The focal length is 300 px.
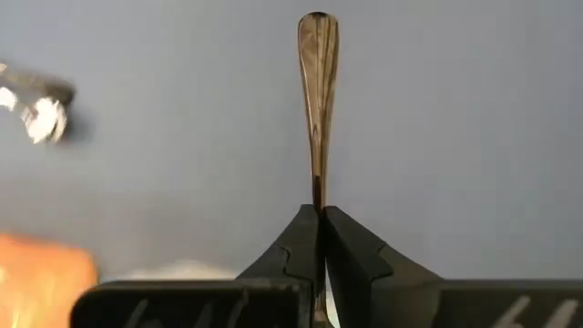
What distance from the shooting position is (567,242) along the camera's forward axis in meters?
0.19

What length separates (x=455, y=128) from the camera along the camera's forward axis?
201mm

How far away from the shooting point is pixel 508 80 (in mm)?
198

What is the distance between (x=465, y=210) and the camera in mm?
199

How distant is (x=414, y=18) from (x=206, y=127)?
0.17 m

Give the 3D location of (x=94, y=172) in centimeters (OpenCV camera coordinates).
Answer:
(-15.4, 0.4, 22.5)

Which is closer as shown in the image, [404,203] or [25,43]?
[404,203]

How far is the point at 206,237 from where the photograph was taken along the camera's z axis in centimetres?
21.5

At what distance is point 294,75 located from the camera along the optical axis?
0.21 meters

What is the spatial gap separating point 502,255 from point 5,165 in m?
0.38

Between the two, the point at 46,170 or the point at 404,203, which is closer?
the point at 404,203

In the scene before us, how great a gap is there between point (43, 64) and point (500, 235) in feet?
1.19

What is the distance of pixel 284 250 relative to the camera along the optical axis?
0.07 meters

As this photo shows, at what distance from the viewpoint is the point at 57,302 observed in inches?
7.30

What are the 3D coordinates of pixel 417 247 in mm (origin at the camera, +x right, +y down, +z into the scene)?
(84, 55, 201)

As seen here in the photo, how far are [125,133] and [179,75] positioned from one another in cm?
6.1

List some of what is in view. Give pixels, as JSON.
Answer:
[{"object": "dark shiny spoon", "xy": [317, 91]}, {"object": "handle", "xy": [317, 189]}]
